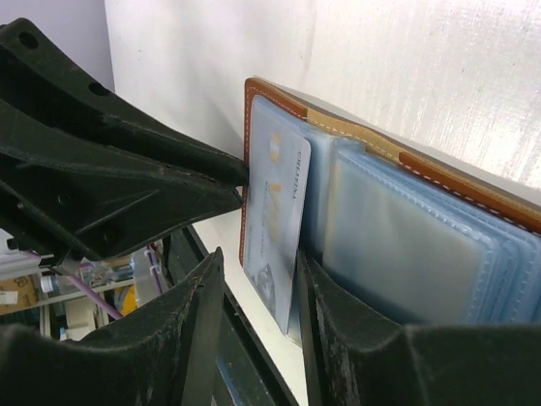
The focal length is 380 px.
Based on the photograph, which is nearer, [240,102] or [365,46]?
[365,46]

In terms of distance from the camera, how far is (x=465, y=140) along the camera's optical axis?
85 mm

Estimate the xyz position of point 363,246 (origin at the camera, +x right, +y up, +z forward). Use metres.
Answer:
(0.027, -0.013, 0.110)

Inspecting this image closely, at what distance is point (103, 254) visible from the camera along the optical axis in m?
0.19

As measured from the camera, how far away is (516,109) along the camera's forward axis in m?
0.07

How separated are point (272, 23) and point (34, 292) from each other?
8.414 feet

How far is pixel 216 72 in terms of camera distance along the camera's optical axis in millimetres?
215

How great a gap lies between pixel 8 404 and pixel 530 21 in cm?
9.6

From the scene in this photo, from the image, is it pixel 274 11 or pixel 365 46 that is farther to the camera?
pixel 274 11

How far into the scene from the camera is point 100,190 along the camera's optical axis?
0.574ft

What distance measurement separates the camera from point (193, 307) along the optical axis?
94 millimetres

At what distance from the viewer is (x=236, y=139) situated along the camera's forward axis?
0.20 m

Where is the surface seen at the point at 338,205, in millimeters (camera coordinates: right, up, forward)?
(21, -1, 118)

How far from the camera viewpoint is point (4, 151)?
5.66 inches

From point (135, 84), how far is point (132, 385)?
45.4cm

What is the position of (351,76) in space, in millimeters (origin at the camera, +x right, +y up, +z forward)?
(25, 39, 116)

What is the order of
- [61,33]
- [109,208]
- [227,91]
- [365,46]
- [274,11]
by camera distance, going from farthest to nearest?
[61,33] → [227,91] → [109,208] → [274,11] → [365,46]

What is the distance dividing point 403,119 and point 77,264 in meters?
0.17

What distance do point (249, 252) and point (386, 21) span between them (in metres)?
0.12

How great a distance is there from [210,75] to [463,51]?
166 mm

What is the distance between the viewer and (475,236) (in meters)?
0.08

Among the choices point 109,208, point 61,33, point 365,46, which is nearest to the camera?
point 365,46

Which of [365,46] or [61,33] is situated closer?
[365,46]
